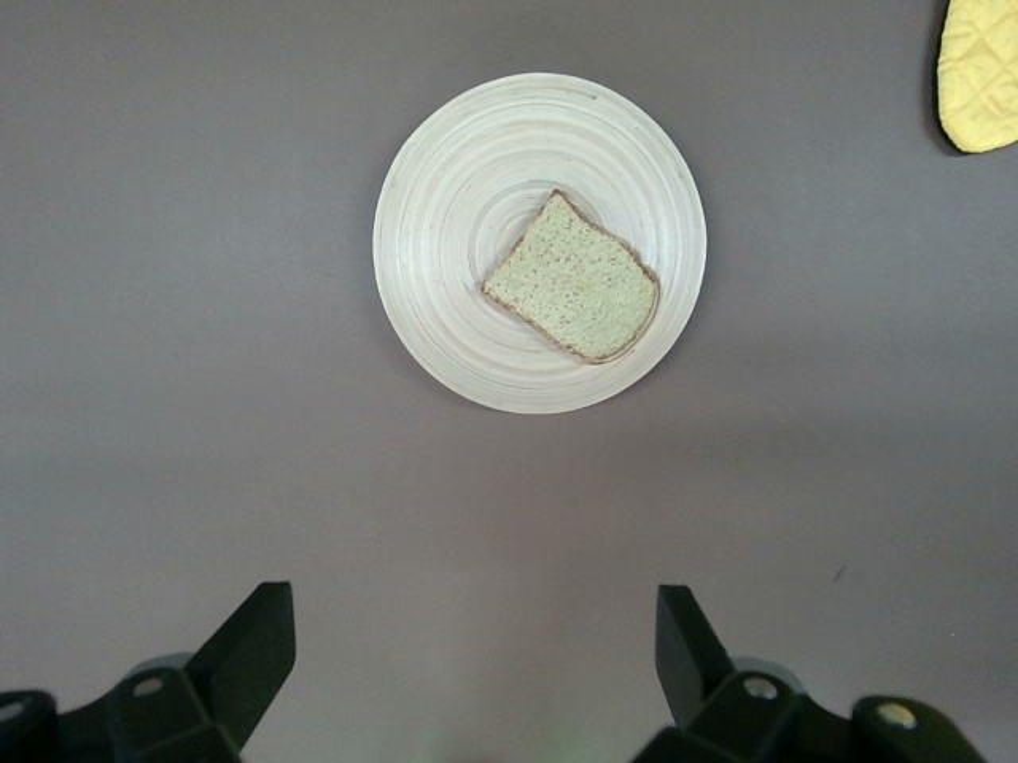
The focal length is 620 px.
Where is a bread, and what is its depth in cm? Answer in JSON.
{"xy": [573, 299], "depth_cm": 56.8}
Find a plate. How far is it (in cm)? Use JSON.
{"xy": [460, 205], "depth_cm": 57.6}
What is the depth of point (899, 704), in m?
0.10
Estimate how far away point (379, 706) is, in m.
0.68
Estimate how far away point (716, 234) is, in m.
0.59
